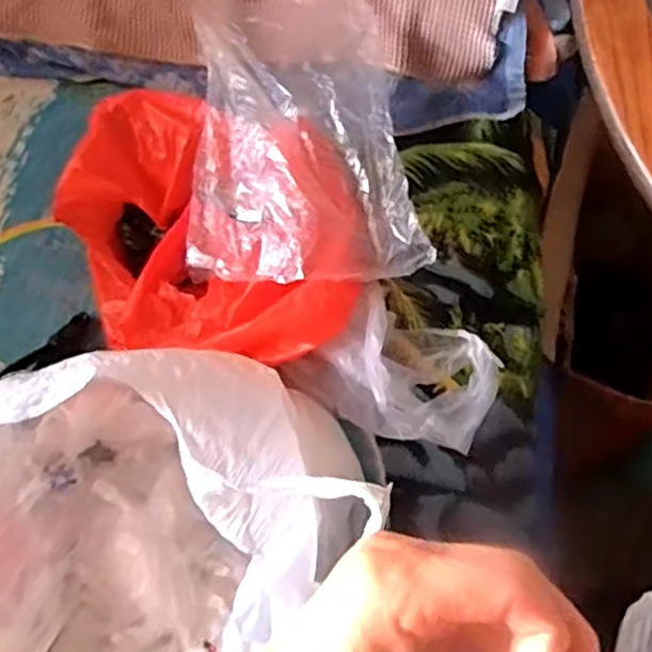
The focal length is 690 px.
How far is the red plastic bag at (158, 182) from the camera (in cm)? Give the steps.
Edge pixels: (51, 214), (358, 214)
Physical size ≈ 28.6 cm
Apparent size = 358 - 51 = 307 px
Distance = focal length * physical size / apparent size = 690 * 28.6 / 307 = 64.3 cm
